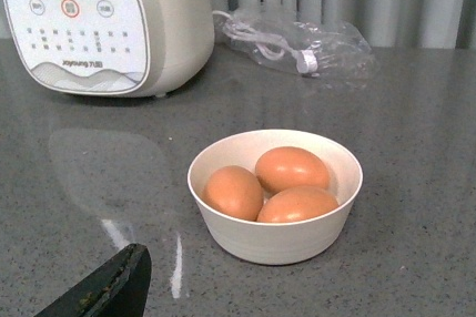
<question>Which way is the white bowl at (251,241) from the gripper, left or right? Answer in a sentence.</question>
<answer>Relative to my fingers, the white bowl is on my left.</answer>
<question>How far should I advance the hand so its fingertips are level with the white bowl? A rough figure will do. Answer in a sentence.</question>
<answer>Ignoring sideways offset, the white bowl is ahead of the fingertips along the gripper's pointing direction by 5 inches.</answer>
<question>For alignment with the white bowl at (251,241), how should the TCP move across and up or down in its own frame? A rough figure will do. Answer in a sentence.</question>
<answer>The alignment correction needed for the white bowl at (251,241) in the gripper's frame is 1 inch left and 4 inches down.</answer>
